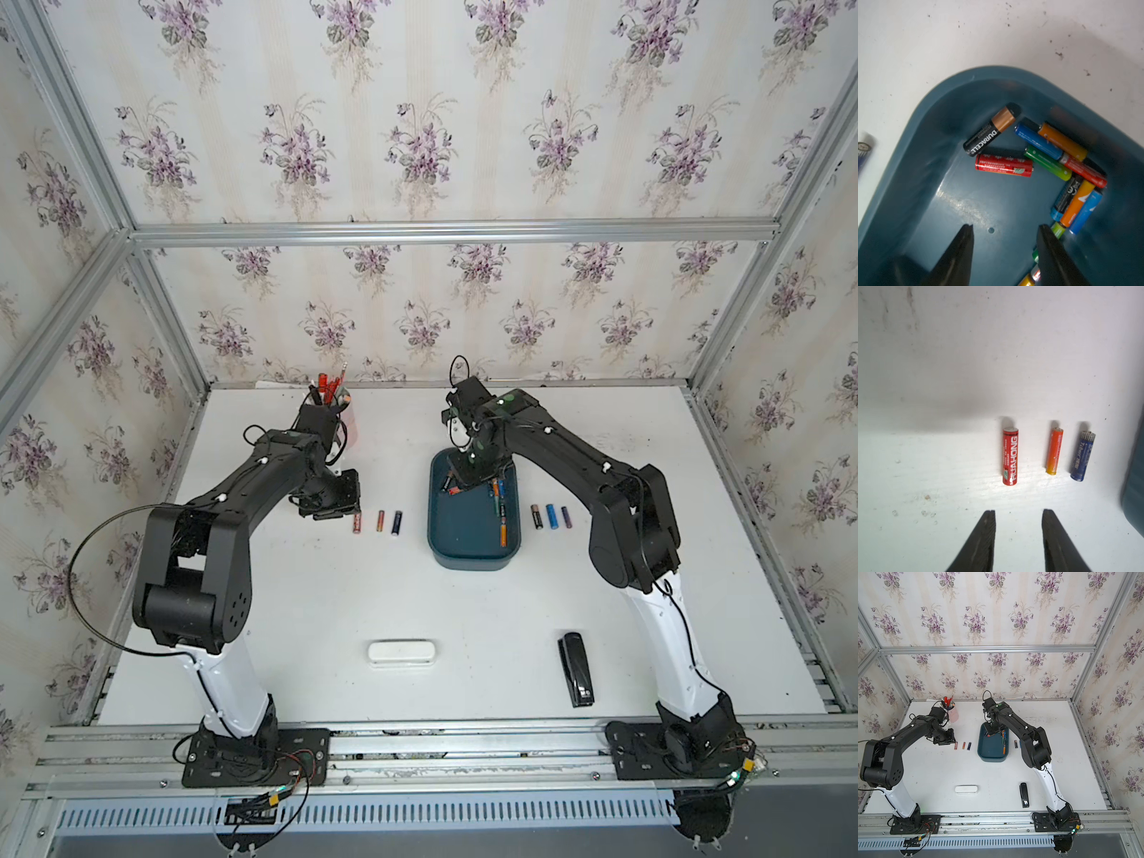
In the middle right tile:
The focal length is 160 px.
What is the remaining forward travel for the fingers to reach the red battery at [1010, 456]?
52 mm

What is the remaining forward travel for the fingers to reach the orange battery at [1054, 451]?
62 mm

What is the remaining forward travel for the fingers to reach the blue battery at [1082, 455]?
66 mm

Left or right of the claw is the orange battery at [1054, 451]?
right

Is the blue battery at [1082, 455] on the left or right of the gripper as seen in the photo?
right

